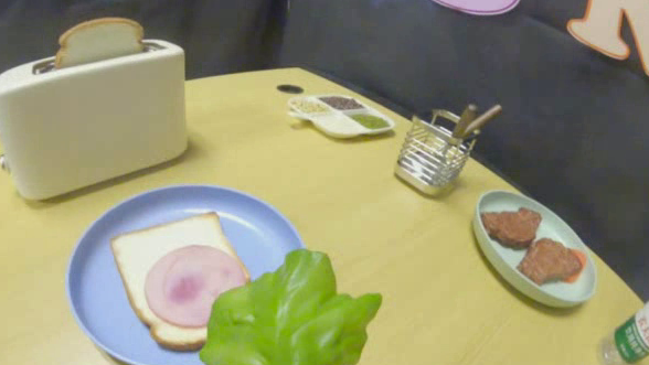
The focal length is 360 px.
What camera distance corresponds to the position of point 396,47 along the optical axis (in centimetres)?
75.3

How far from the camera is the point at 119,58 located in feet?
1.040

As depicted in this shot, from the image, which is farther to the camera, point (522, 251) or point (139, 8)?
point (139, 8)

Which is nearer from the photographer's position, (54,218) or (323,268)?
(323,268)

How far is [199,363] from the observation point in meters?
0.213

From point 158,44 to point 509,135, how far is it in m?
0.609

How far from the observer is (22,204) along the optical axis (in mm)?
322

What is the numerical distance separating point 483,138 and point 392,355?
56.9cm

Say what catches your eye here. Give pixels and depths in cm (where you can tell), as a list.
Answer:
- wire utensil holder [436, 152]
- round pink ham slice [193, 282]: 25.9 cm
- small condiment dish [342, 117]: 62.3 cm
- green lettuce leaf [289, 330]: 13.9 cm
- blue plate [107, 297]: 24.1 cm
- bread slice [144, 260]: 26.8 cm

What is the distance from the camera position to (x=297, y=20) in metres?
0.901

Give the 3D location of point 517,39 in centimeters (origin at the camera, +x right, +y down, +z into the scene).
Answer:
(35.1, -32.3, 54.5)

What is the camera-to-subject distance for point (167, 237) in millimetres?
295

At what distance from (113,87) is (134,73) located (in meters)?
0.027

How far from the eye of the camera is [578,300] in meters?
0.327

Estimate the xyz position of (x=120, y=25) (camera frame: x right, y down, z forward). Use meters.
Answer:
(-0.199, -0.205, 0.305)

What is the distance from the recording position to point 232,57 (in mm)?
933

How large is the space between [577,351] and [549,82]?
1.621 ft

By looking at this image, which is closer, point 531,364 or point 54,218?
point 531,364
